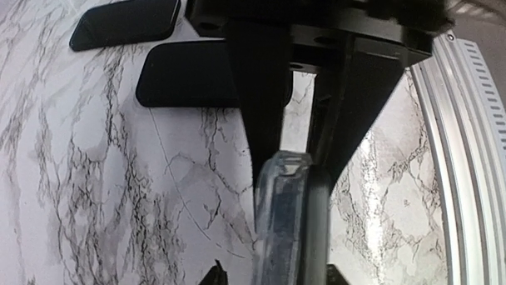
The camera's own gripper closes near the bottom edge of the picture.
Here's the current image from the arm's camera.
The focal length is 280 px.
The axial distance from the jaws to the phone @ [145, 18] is 265 mm.
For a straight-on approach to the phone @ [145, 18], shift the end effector 155 mm left and 88 mm up.
